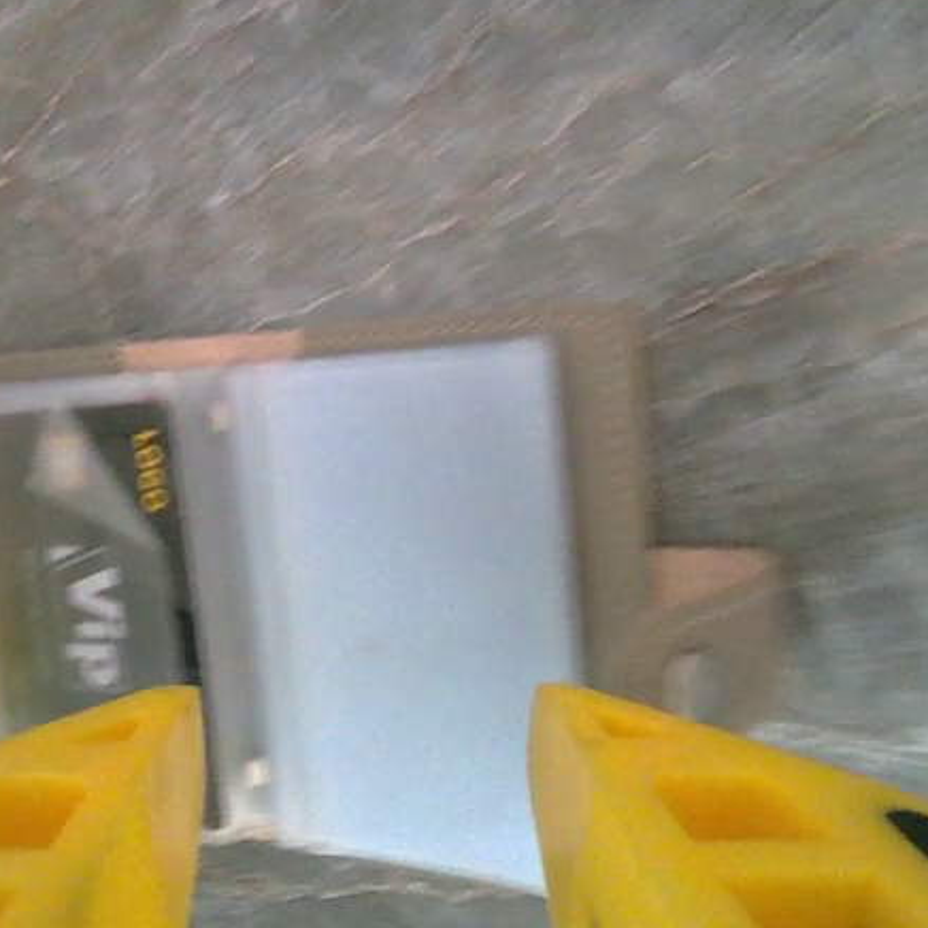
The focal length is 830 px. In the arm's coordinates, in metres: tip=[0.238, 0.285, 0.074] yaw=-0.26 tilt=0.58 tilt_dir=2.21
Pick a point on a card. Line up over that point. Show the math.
Card: at (90, 567)
Going straight down, the gripper lands at: (510, 587)
Offset right in the image ≈ -0.088 m
Offset up in the image ≈ -0.006 m (measured parallel to the ground, though from here the point appears above the landing spot)
Image right, in the arm's axes = (cos(yaw), sin(yaw)) = (cos(-0.26), sin(-0.26)) = (0.966, -0.257)
Image up, in the arm's axes = (-sin(yaw), cos(yaw)) = (0.257, 0.966)
Move = offset right * image right + offset up * image up = -0.088 * (0.966, -0.257) + (-0.006) * (0.257, 0.966) = (-0.087, 0.017) m
Goal = tip + move = (0.238, 0.285) + (-0.087, 0.017) = (0.151, 0.302) m
Distance to move = sqrt((-0.087)^2 + 0.017^2) = 0.089 m
Lined up already (within 0.02 m)? 0.089 >= 0.02, so no
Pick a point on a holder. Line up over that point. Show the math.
Holder: at (611, 460)
Going straight down, the gripper lands at: (510, 587)
Offset right in the image ≈ 0.015 m
Offset up in the image ≈ 0.022 m
Image right, in the arm's axes = (cos(yaw), sin(yaw)) = (cos(-0.26), sin(-0.26)) = (0.966, -0.257)
Image up, in the arm's axes = (-sin(yaw), cos(yaw)) = (0.257, 0.966)
Move = offset right * image right + offset up * image up = 0.015 * (0.966, -0.257) + 0.022 * (0.257, 0.966) = (0.020, 0.017) m
Goal = tip + move = (0.238, 0.285) + (0.020, 0.017) = (0.258, 0.302) m
Distance to move = sqrt(0.020^2 + 0.017^2) = 0.026 m
Lined up already (within 0.02 m)? 0.026 >= 0.02, so no
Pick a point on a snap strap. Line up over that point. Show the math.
Snap strap: at (718, 609)
Going straight down, the gripper lands at: (510, 587)
Offset right in the image ≈ 0.032 m
Offset up in the image ≈ -0.001 m
Image right, in the arm's axes = (cos(yaw), sin(yaw)) = (cos(-0.26), sin(-0.26)) = (0.966, -0.257)
Image up, in the arm's axes = (-sin(yaw), cos(yaw)) = (0.257, 0.966)
Move = offset right * image right + offset up * image up = 0.032 * (0.966, -0.257) + (-0.001) * (0.257, 0.966) = (0.031, -0.009) m
Goal = tip + move = (0.238, 0.285) + (0.031, -0.009) = (0.269, 0.276) m
Distance to move = sqrt(0.031^2 + (-0.009)^2) = 0.032 m
Lined up already (within 0.02 m)? 0.032 >= 0.02, so no
